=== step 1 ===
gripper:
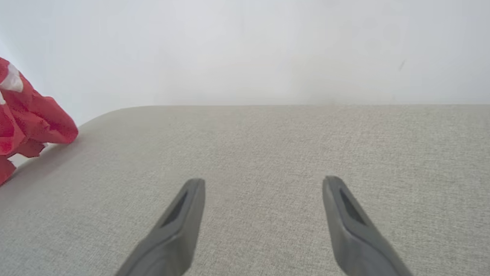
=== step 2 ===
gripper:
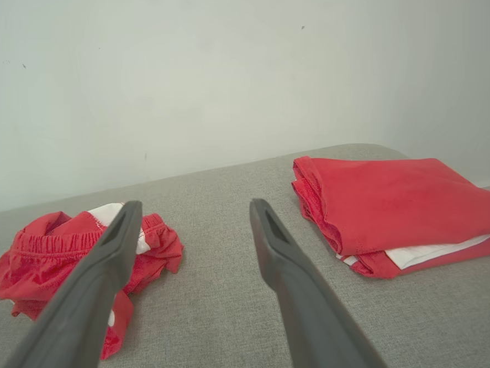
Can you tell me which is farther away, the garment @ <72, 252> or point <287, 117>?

Point <287, 117>

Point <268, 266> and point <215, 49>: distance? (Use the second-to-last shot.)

Roughly 52.6 centimetres

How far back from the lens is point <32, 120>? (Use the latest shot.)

Roughly 55.0 centimetres

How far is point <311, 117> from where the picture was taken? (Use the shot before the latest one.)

Roughly 37.9 centimetres

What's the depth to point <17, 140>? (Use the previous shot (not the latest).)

Roughly 42.8 centimetres

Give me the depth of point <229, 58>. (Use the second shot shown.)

Roughly 57.4 centimetres

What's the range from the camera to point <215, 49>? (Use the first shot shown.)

Roughly 64.4 centimetres

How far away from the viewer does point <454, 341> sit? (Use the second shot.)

Roughly 20.6 centimetres

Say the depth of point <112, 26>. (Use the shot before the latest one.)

Roughly 75.2 centimetres

